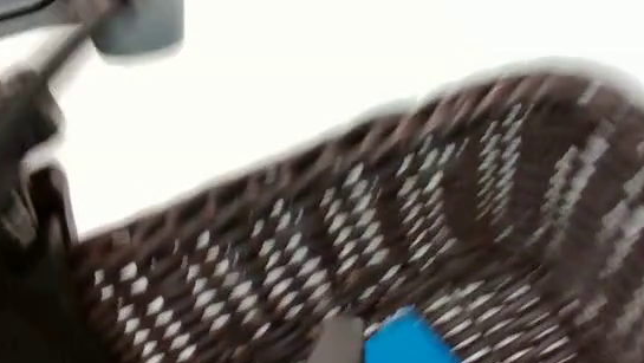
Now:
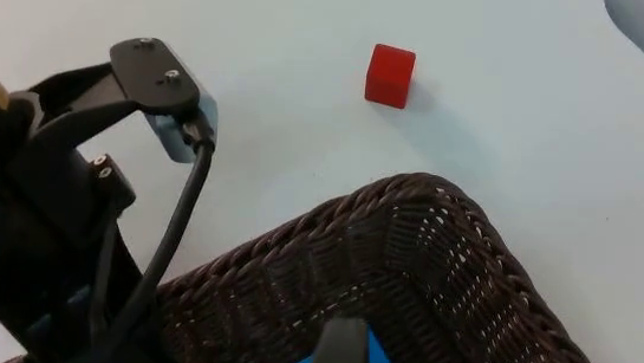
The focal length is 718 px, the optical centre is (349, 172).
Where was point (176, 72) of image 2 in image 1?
moved
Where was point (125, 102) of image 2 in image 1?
moved
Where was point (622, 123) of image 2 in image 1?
out of view
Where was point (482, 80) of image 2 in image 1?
out of view
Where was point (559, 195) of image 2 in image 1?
out of view
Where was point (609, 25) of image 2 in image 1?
out of view
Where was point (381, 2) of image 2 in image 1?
out of view
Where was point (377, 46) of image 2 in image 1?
out of view
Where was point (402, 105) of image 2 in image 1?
out of view
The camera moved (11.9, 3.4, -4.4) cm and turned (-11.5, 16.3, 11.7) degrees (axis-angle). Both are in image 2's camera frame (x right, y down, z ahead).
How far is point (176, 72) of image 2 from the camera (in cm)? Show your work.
Match in image 1: it moved, so can't triangulate
Depth by eye ≈ 29.1 cm
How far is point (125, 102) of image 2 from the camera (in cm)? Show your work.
Match in image 1: it moved, so can't triangulate
Depth by eye ≈ 27.2 cm
